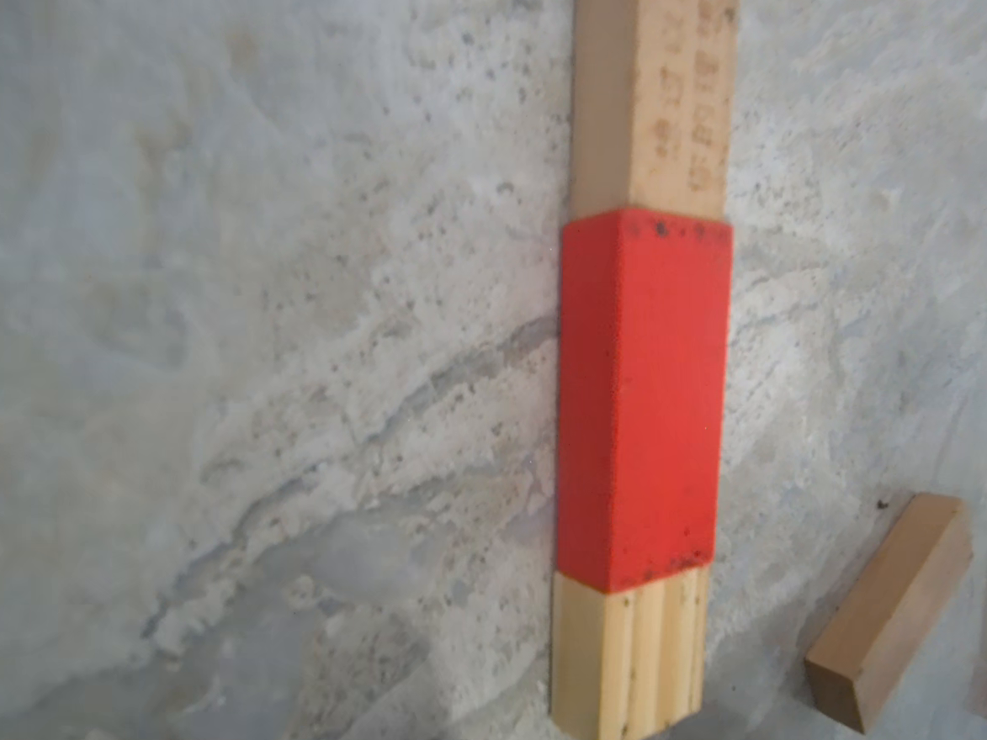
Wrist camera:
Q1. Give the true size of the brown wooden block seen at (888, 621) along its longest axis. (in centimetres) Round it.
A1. 8

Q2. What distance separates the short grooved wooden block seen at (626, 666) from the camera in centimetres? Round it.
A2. 10

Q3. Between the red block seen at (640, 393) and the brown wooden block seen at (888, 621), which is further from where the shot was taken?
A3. brown wooden block

